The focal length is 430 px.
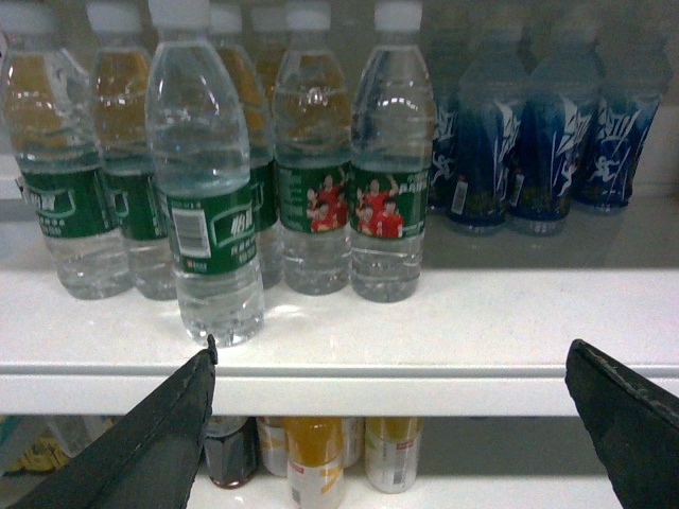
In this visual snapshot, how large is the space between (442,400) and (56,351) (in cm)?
28.6

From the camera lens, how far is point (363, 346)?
0.322 metres

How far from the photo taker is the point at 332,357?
0.311 meters

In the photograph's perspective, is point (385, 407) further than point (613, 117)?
No

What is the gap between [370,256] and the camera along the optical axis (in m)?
0.351

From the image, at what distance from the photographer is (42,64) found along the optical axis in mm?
296

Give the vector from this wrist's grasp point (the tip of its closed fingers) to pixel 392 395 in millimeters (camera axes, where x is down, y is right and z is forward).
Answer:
(72, 23, 201)

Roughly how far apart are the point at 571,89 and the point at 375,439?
42.3 centimetres

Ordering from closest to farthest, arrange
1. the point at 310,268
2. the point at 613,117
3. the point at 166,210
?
1. the point at 166,210
2. the point at 310,268
3. the point at 613,117

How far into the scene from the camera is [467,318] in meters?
0.351

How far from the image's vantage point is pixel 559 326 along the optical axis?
343mm

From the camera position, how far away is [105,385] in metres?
0.297

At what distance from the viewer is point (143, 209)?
0.326 m

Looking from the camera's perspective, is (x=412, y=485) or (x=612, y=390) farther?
(x=412, y=485)

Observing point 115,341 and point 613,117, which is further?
point 613,117

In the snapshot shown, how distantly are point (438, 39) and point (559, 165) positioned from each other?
190 millimetres

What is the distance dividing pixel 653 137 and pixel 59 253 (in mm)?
694

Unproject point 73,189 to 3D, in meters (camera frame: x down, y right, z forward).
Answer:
(-0.056, -0.210, 0.325)

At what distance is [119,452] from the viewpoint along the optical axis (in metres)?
0.068

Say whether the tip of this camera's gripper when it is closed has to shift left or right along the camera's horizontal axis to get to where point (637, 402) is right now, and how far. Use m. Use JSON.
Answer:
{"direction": "right", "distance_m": 0.045}

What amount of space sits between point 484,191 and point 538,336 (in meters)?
0.191

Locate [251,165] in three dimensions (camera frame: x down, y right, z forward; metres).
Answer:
(-0.075, -0.073, 0.329)

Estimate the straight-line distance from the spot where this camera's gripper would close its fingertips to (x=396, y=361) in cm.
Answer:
21.4

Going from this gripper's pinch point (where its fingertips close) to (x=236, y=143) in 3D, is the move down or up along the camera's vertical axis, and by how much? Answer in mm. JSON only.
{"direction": "up", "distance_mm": 96}

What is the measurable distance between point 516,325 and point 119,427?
12.75 inches

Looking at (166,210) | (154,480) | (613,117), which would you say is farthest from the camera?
(613,117)

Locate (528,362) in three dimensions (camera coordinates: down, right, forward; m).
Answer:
(0.072, 0.132, 0.306)
